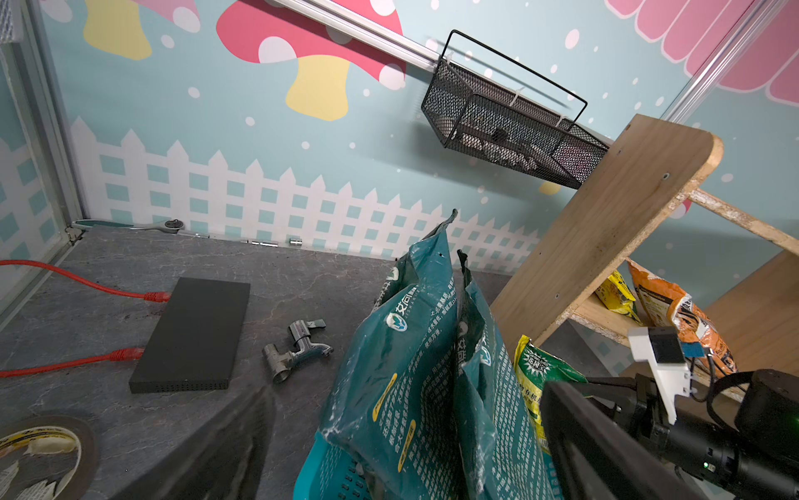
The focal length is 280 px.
Could the gripper sweep through the whole right half of the photo and hit the black box at pixel (189, 333)?
[1] yes
[2] no
[2] no

If the robot shifts sideways to the camera's left, does it go away from or toward the black box at pixel (189, 333)?
[1] toward
[2] away from
[1] toward

